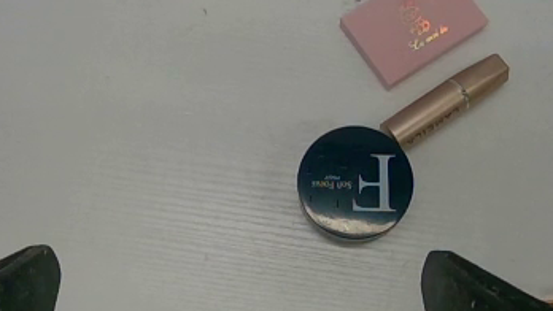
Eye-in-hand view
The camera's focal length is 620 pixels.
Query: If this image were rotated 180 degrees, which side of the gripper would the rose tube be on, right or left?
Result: Left
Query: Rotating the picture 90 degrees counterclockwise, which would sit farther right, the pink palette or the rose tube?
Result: The rose tube
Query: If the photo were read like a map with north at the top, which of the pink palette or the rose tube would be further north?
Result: The pink palette
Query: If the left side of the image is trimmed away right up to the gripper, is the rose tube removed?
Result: No
